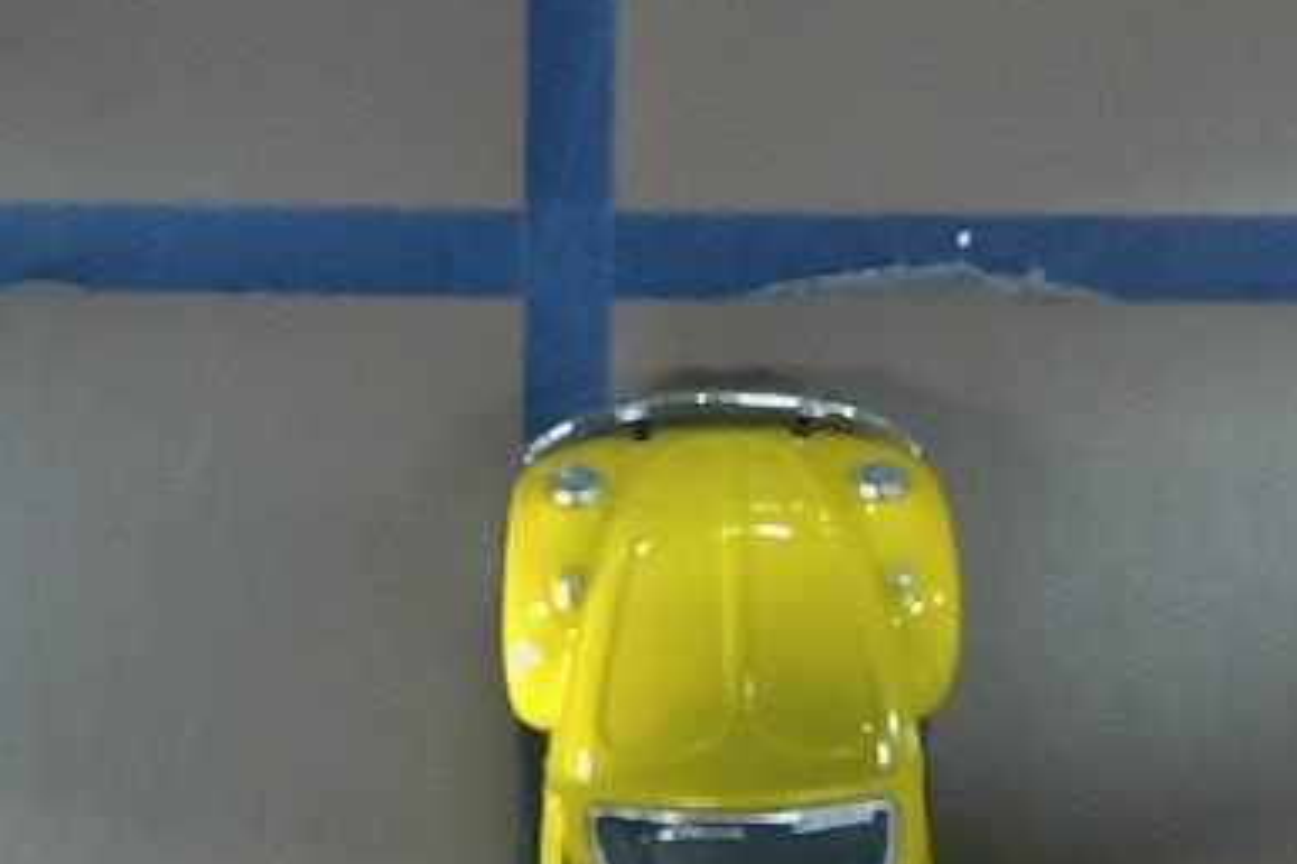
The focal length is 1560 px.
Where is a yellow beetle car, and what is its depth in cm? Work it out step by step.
Pixel: (730, 563)
Edges: (546, 805), (922, 805)
Size in pixels = 922 - 546 = 376 px
Real size ≈ 3.6 cm
Distance = focal length × real size / size in pixels = 1560 × 3.6 / 376 = 14.9 cm
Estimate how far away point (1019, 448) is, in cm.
17.9
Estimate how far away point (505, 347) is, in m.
0.179
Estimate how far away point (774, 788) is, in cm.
14.6
